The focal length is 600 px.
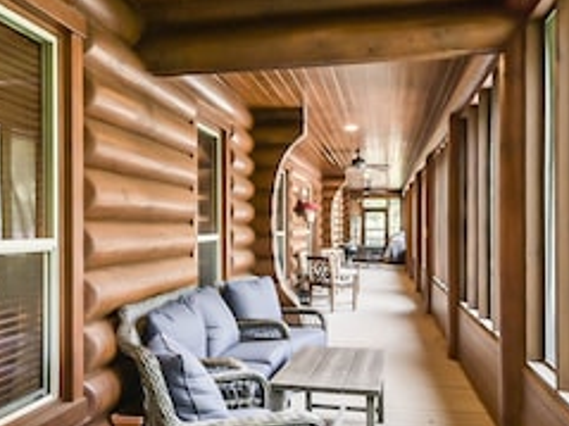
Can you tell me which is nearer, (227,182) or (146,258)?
(146,258)

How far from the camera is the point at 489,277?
16.7 ft

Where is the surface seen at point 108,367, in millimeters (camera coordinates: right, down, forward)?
(-1059, 919, 3508)

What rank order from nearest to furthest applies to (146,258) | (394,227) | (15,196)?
(15,196) < (146,258) < (394,227)

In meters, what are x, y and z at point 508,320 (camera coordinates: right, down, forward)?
(1.29, 0.62, 3.56)

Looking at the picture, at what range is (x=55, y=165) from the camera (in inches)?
119

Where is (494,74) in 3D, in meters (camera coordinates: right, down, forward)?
(1.53, -1.02, 4.50)

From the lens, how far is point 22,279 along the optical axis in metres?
2.86

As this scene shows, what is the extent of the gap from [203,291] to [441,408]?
2022mm

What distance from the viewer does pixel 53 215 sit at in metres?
3.04

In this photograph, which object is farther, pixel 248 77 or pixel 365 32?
pixel 248 77

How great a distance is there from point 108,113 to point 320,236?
13.3 meters

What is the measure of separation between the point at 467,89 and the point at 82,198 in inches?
137

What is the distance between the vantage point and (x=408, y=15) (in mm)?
3499

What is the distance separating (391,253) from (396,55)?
17.1 metres

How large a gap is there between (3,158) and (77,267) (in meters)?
0.72

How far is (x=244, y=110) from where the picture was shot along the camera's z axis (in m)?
6.57

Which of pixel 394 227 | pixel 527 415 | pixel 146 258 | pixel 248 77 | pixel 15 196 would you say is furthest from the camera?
pixel 394 227

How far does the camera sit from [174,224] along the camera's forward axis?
4.66m

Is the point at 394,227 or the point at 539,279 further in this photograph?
the point at 394,227

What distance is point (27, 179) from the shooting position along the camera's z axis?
9.49 feet

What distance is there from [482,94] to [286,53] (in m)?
2.37

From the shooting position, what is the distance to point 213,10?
3744 mm
